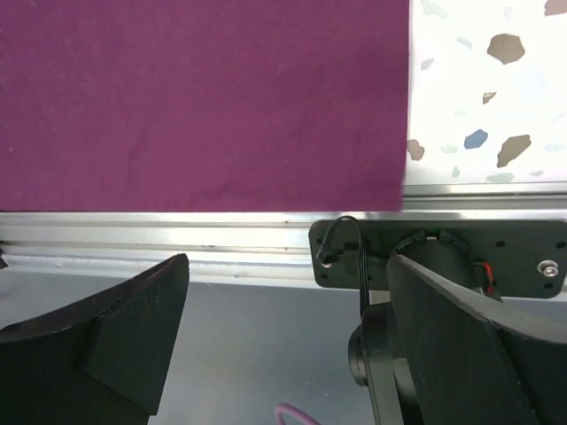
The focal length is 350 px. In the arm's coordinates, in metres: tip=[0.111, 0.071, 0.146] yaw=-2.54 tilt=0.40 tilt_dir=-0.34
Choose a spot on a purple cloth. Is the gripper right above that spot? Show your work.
Purple cloth: at (144, 105)
Spot straight below the gripper: (333, 147)
Gap right in the image ≈ -0.154 m
Gap up in the image ≈ 0.022 m
Image right, in the arm's axes = (cos(yaw), sin(yaw)) = (cos(-2.54), sin(-2.54)) = (-0.824, -0.566)
Image up, in the arm's axes = (-sin(yaw), cos(yaw)) = (0.566, -0.824)
Move = gap right × image right + gap up × image up = -0.154 × (-0.824, -0.566) + 0.022 × (0.566, -0.824) = (0.139, 0.069) m
New position = tip + move = (0.111, 0.071) + (0.139, 0.069) = (0.250, 0.140) m
Distance to move = √(0.139² + 0.069²) = 0.155 m
Lined up (within 0.02 m)? 0.155 ≥ 0.02, so no
